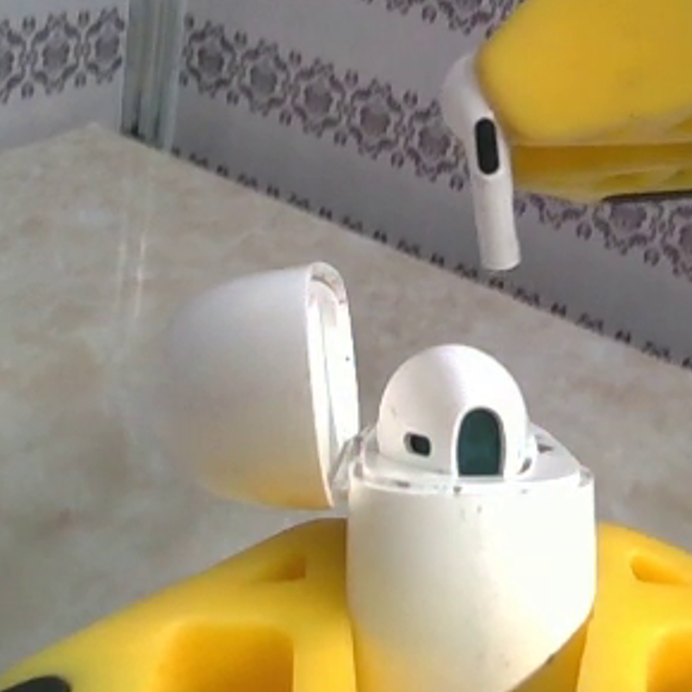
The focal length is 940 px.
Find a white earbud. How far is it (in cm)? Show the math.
Location: (466, 113)
Endpoints: (458, 63), (511, 268)
Apparent size = √((511 - 458)² + (268 - 63)²) = 212 px
Actual size ≈ 3.1 cm
Distance = focal length × actual size / apparent size = 940 × 3.1 / 212 = 13.7 cm
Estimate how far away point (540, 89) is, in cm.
13.0
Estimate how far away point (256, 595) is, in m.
0.074
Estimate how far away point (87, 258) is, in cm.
65.3
